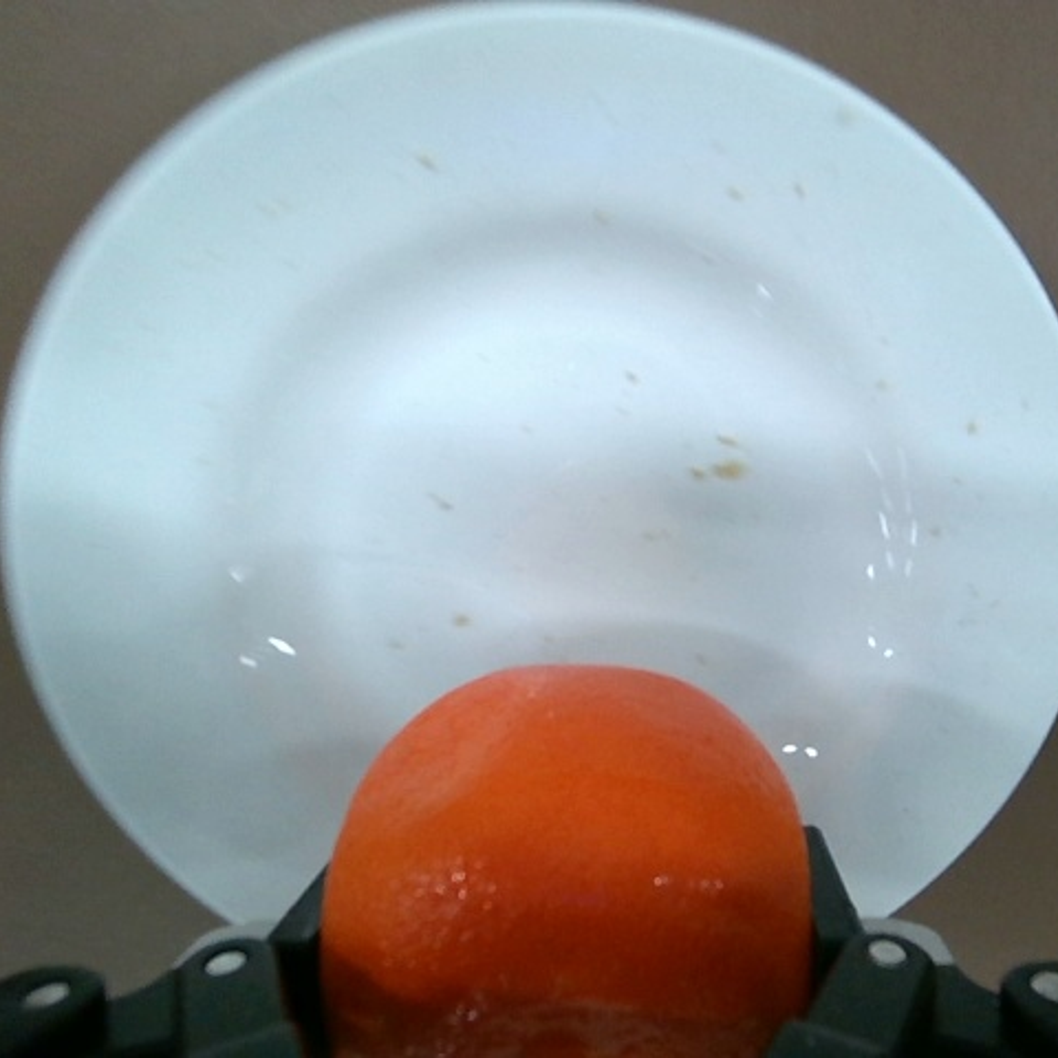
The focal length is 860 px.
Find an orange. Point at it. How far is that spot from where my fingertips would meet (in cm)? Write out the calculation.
Where the fingertips would meet: at (586, 861), depth ~ 16.4 cm
Orange: at (571, 860), depth ~ 11.0 cm
Ahead = object depth - fingertip depth = 11.0 - 16.4 = -5.4 cm
Right of the fingertips ~ 0.2 cm
Down from the fingertips ~ -2.1 cm
Distance = sqrt(ahead**2 + right**2 + down**2) = sqrt((-5.4)**2 + 0.2**2 + (-2.1)**2) = 5.8 cm
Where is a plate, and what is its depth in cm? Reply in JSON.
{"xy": [516, 331], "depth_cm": 18.5}
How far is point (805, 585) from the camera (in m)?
0.204
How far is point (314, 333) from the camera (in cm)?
17.4
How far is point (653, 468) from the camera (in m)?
0.197
